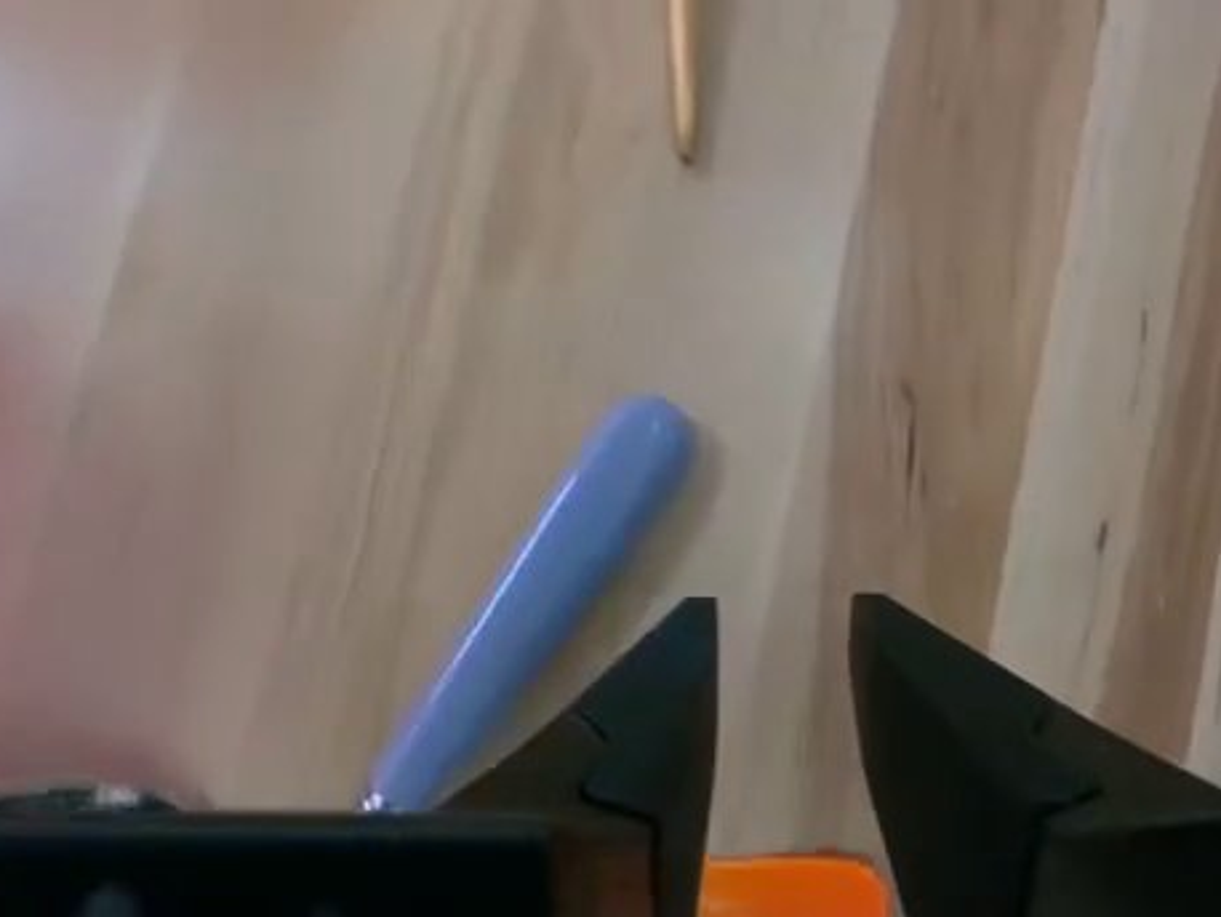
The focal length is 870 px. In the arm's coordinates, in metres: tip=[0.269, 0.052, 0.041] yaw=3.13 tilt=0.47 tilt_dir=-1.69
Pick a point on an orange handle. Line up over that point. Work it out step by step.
Orange handle: pixel (795, 902)
Spot straight below the gripper: (755, 625)
Error right in the image ≈ 0.006 m
Error up in the image ≈ -0.048 m
Image right, in the arm's axes = (cos(yaw), sin(yaw)) = (cos(3.13), sin(3.13)) = (-1.000, 0.012)
Image up, in the arm's axes = (-sin(yaw), cos(yaw)) = (-0.012, -1.000)
Move = error right × image right + error up × image up = 0.006 × (-1.000, 0.012) + (-0.048) × (-0.012, -1.000) = (-0.005, 0.048) m
Goal = tip + move = (0.269, 0.052) + (-0.005, 0.048) = (0.264, 0.100) m
Distance to move = √((-0.005)² + 0.048²) = 0.048 m
Lined up before moving (within 0.02 m)? 0.048 ≥ 0.02, so no
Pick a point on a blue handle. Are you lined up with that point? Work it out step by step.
Blue handle: pixel (545, 593)
Spot straight below the gripper: (755, 625)
Error right in the image ≈ -0.039 m
Error up in the image ≈ 0.006 m
Image right, in the arm's axes = (cos(yaw), sin(yaw)) = (cos(3.13), sin(3.13)) = (-1.000, 0.012)
Image up, in the arm's axes = (-sin(yaw), cos(yaw)) = (-0.012, -1.000)
Move = error right × image right + error up × image up = -0.039 × (-1.000, 0.012) + 0.006 × (-0.012, -1.000) = (0.039, -0.006) m
Goal = tip + move = (0.269, 0.052) + (0.039, -0.006) = (0.308, 0.046) m
Distance to move = √(0.039² + (-0.006)²) = 0.039 m
Lined up (within 0.02 m)? 0.039 ≥ 0.02, so no
